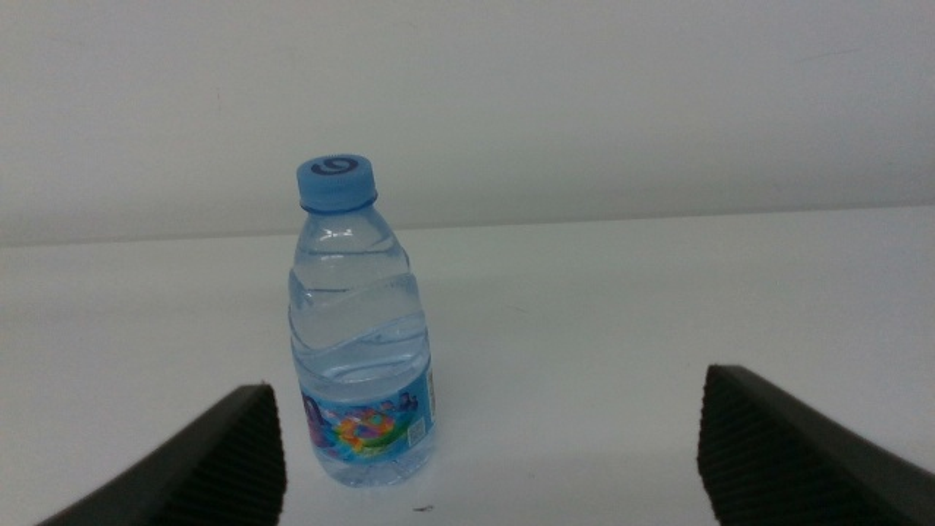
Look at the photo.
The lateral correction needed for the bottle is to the left.
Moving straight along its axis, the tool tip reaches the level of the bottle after 15.9 centimetres.
